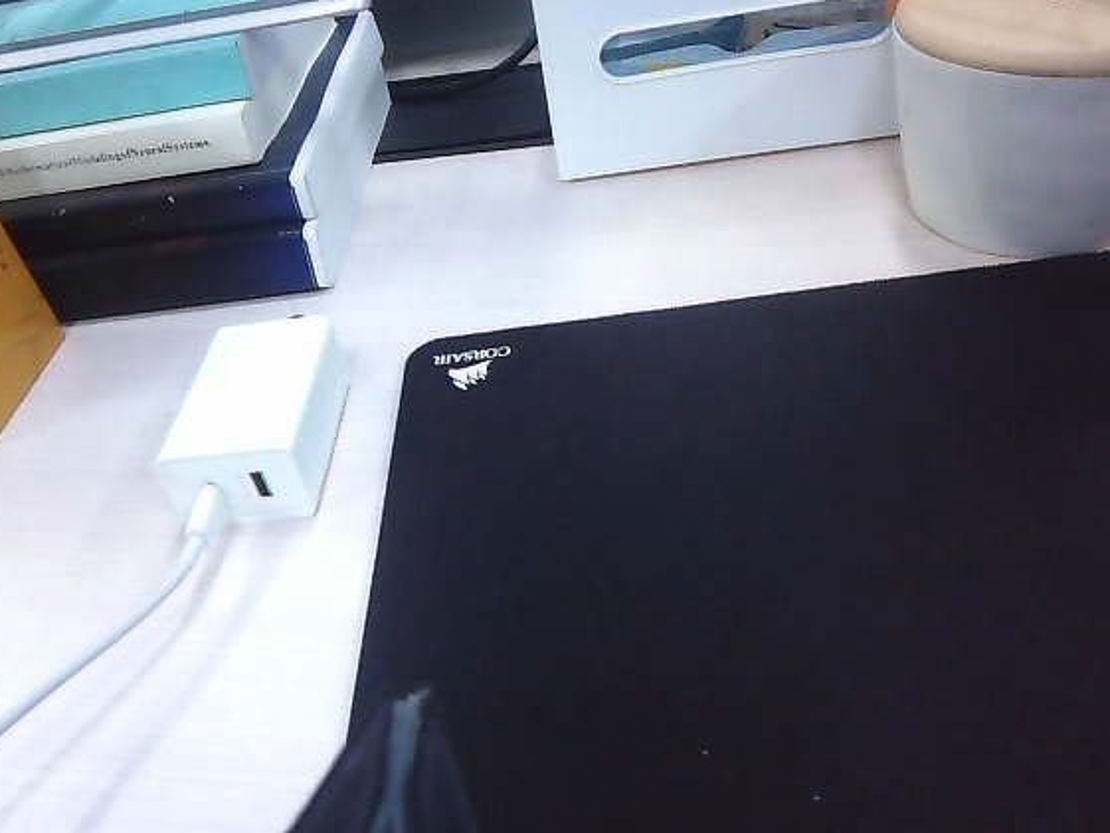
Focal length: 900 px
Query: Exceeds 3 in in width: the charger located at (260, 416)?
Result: no
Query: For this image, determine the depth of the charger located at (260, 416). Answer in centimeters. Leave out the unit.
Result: 28.7
